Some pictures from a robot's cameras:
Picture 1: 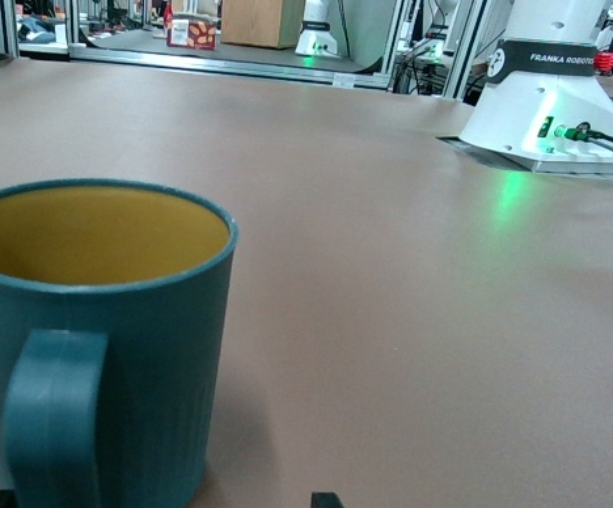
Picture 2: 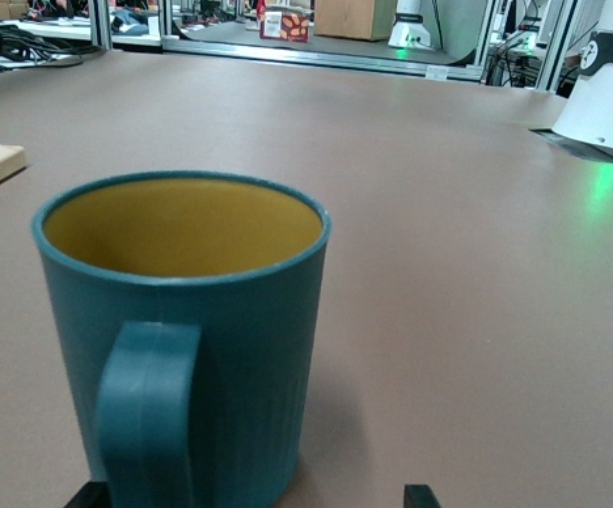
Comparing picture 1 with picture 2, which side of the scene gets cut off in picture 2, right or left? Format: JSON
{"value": "right"}
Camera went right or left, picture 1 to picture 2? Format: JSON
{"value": "left"}
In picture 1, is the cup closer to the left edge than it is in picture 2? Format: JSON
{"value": "yes"}
